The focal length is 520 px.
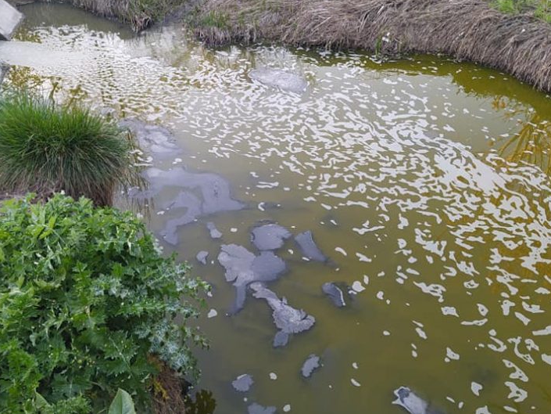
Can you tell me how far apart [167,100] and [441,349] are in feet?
14.0

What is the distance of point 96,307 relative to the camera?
2320 millimetres

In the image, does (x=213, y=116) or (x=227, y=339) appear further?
(x=213, y=116)

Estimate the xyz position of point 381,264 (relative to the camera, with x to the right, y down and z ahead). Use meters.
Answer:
(0.76, 0.41, 3.84)

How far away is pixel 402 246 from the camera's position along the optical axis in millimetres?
3990

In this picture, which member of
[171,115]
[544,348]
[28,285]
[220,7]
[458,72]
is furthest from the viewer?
[220,7]

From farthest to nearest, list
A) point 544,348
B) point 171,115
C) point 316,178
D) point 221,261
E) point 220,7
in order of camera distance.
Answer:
1. point 220,7
2. point 171,115
3. point 316,178
4. point 221,261
5. point 544,348

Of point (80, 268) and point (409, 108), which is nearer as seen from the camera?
point (80, 268)

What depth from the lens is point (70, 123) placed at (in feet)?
12.8

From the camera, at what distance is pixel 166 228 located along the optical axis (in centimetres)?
415

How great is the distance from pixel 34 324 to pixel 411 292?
2402 millimetres

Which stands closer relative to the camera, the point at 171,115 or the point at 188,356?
the point at 188,356

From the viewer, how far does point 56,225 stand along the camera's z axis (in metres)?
2.61

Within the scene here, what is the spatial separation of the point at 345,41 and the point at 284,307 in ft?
17.2

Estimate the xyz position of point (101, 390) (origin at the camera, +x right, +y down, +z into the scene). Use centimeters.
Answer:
(-75, 79, 225)

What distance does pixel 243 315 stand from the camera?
3.43 m

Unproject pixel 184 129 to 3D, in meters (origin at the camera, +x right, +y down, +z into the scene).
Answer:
(-0.98, -0.83, 5.51)

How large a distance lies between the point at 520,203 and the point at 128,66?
518cm

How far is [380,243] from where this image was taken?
4016 mm

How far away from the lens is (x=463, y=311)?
11.4 ft

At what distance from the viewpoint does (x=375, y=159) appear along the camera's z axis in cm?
500

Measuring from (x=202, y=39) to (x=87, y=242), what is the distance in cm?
610

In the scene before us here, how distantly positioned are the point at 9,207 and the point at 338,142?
10.9 feet
